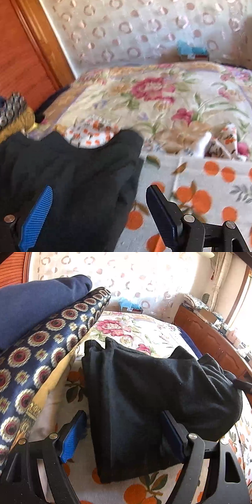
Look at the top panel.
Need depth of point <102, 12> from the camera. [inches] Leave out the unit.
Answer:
55.6
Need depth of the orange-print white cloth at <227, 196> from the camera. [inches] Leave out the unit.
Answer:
5.5
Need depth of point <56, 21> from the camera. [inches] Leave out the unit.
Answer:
60.3
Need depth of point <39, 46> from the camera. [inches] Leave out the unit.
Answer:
36.2
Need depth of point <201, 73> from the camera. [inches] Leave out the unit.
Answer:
35.1
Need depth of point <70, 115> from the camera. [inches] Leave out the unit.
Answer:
31.2
